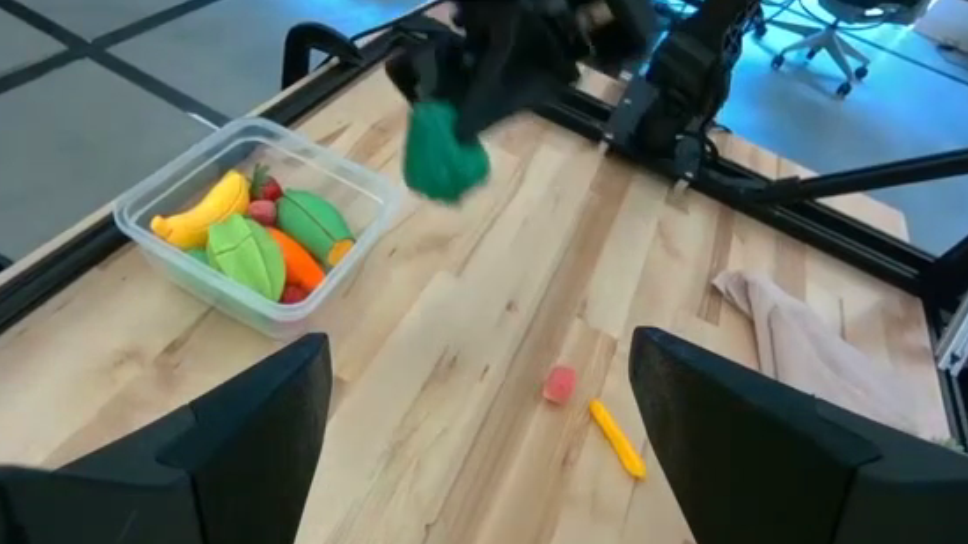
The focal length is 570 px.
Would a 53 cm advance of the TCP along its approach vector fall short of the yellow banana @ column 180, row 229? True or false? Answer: false
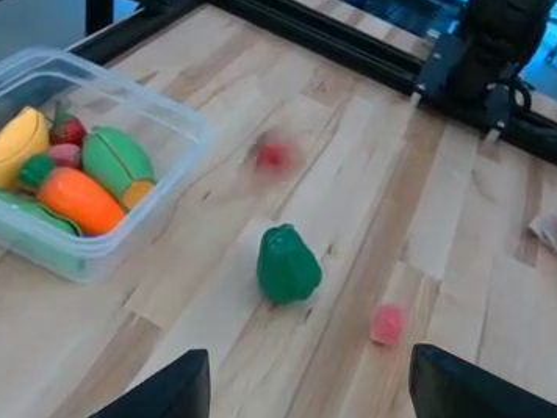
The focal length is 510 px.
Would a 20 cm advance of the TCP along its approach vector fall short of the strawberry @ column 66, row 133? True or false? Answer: true
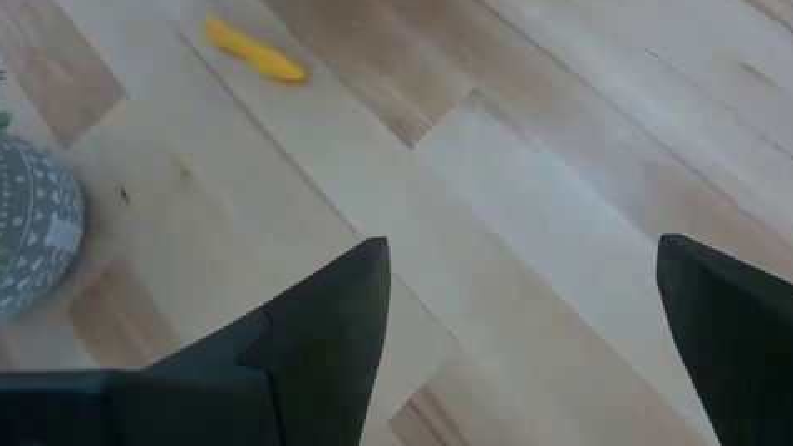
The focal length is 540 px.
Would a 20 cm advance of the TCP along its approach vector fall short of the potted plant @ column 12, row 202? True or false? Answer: false
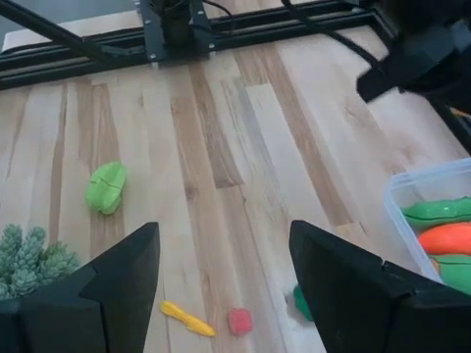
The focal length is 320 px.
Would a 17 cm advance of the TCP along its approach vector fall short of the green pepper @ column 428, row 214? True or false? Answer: true
